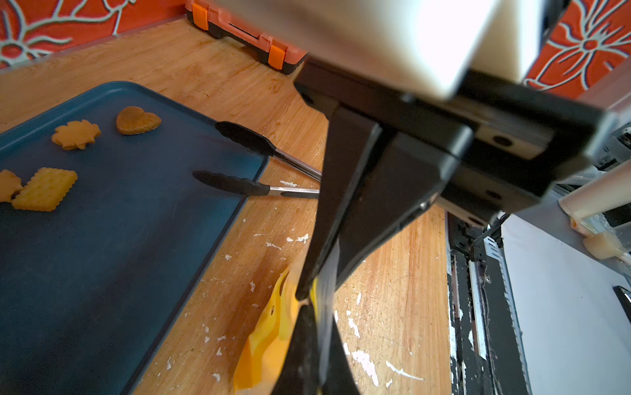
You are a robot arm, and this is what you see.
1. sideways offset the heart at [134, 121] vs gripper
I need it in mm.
left: 262 millimeters
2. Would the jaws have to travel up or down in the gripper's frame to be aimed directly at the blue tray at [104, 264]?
down
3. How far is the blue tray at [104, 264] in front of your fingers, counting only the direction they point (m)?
0.106 meters
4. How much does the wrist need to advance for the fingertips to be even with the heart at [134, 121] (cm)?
25.9 centimeters
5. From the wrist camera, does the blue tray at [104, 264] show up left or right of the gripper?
left
